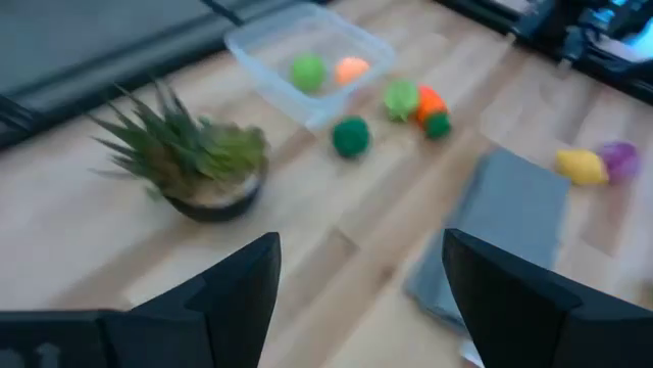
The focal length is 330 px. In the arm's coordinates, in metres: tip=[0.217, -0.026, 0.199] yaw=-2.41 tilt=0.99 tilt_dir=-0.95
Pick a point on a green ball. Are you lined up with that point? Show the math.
Green ball: pixel (350, 136)
Where the gripper would land, going straight down: (301, 357)
Gap right in the picture ≈ 0.042 m
Gap up in the picture ≈ 0.226 m
Picture right, in the arm's axes = (cos(yaw), sin(yaw)) = (cos(-2.41), sin(-2.41)) = (-0.744, -0.668)
Picture up, in the arm's axes = (-sin(yaw), cos(yaw)) = (0.668, -0.744)
Move = gap right × picture right + gap up × picture up = 0.042 × (-0.744, -0.668) + 0.226 × (0.668, -0.744) = (0.120, -0.196) m
Goal = tip + move = (0.217, -0.026) + (0.120, -0.196) = (0.337, -0.222) m
Distance to move = √(0.120² + (-0.196)²) = 0.230 m
Lined up (within 0.02 m)? 0.230 ≥ 0.02, so no
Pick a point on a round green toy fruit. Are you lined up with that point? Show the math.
Round green toy fruit: pixel (402, 92)
Where the gripper would land, going straight down: (301, 357)
Gap right in the picture ≈ 0.116 m
Gap up in the picture ≈ 0.315 m
Picture right, in the arm's axes = (cos(yaw), sin(yaw)) = (cos(-2.41), sin(-2.41)) = (-0.744, -0.668)
Picture up, in the arm's axes = (-sin(yaw), cos(yaw)) = (0.668, -0.744)
Move = gap right × picture right + gap up × picture up = 0.116 × (-0.744, -0.668) + 0.315 × (0.668, -0.744) = (0.124, -0.312) m
Goal = tip + move = (0.217, -0.026) + (0.124, -0.312) = (0.341, -0.338) m
Distance to move = √(0.124² + (-0.312)²) = 0.336 m
Lined up (within 0.02 m)? 0.336 ≥ 0.02, so no
